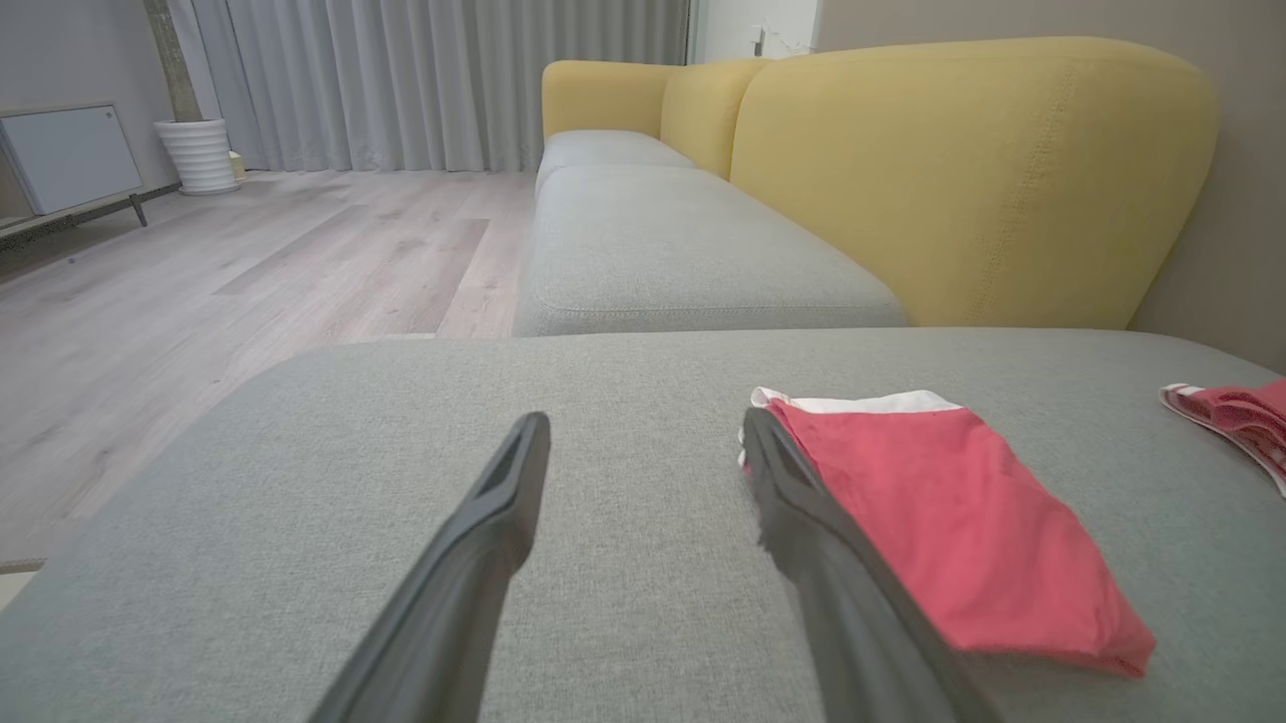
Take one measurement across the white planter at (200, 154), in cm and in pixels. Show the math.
True size ≈ 28.8 cm
Endpoints: (173, 161), (230, 148)
Size in the image = √((230 − 173)² + (161 − 148)²) = 58 px
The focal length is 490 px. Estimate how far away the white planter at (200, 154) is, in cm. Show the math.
Distance from the camera = focal length × true size / size in the image = 490 × 28.8 / 58 = 243.3 cm
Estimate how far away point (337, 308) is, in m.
1.39
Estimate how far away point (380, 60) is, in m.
3.08
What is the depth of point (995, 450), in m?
0.26
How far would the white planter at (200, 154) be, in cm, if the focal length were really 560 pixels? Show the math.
Distance from the camera = focal length × true size / size in the image = 560 × 28.8 / 58 = 278.1 cm
